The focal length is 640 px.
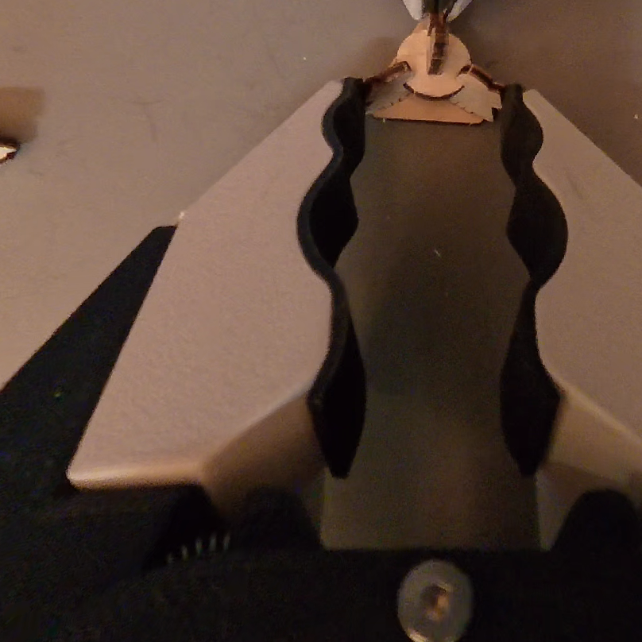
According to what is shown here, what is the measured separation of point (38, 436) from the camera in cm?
7.8

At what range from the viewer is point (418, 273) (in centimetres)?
14.8

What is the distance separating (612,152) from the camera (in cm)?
14.7

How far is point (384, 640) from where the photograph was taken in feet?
0.181

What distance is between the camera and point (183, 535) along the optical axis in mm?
70
